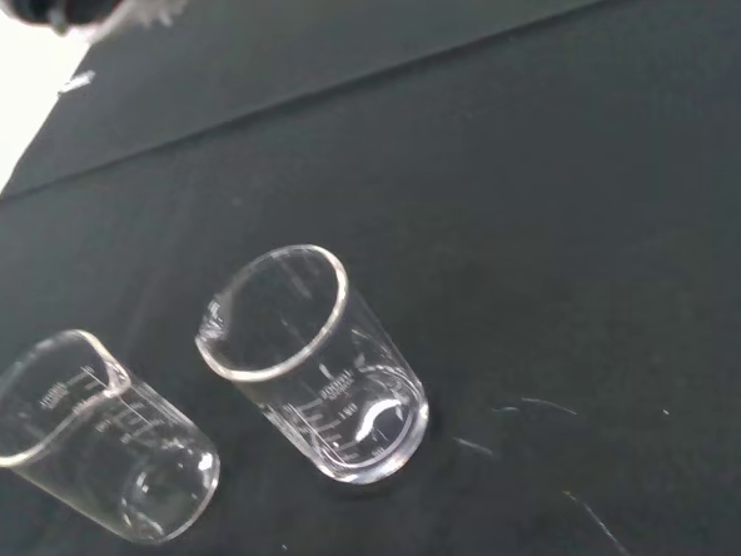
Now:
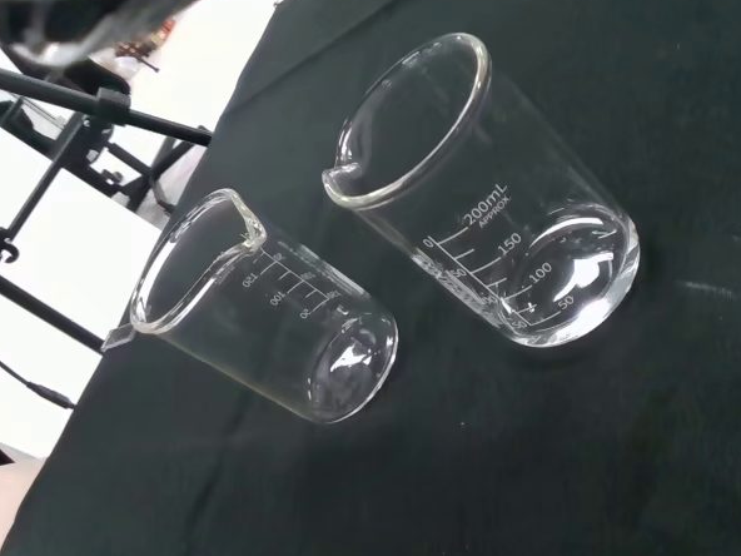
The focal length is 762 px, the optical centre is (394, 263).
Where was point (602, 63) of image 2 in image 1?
[395, 247]
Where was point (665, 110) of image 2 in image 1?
[444, 299]
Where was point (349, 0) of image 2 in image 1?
[149, 116]
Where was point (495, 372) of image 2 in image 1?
[310, 502]
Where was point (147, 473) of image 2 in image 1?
out of view
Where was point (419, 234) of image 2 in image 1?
[281, 401]
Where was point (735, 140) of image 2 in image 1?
[493, 334]
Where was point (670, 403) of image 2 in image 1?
[450, 534]
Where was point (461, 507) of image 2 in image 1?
out of view
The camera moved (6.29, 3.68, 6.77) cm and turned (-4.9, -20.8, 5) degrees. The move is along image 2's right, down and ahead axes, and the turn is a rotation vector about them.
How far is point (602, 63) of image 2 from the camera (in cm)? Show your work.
In image 1: (395, 247)
Lens distortion: small
Without the rotation = (395, 247) rotated by (4.9, 20.8, -5) degrees = (681, 165)
Shift in y = 165 − 63 = 102 px
Pixels from centre = 165 − 263 = -98 px
Depth = (focal length × move down − pixels from centre × move ahead) / shift = (762 × 3.68 − (-98) × 6.77) / 102 = (2804.16 − (-663.46)) / 102 = 3467.62 / 102 = 34.0 cm
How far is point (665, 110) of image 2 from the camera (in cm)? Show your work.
In image 1: (444, 299)
Lens distortion: small
Without the rotation = (444, 299) rotated by (4.9, 20.8, -5) degrees = (742, 216)
Shift in y = 216 − 110 = 106 px
Pixels from centre = 216 − 263 = -47 px
Depth = (focal length × move down − pixels from centre × move ahead) / shift = (762 × 3.68 − (-47) × 6.77) / 106 = (2804.16 − (-318.19)) / 106 = 3122.35 / 106 = 29.5 cm
